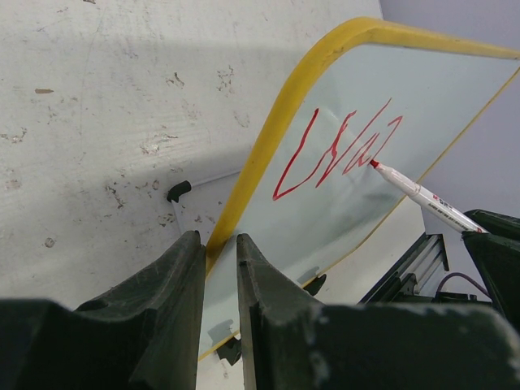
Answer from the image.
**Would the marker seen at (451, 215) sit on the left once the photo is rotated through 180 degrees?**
Yes

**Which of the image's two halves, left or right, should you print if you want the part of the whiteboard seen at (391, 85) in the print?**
Right

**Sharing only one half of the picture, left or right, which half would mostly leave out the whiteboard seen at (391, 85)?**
Left

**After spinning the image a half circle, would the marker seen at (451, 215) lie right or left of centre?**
Left

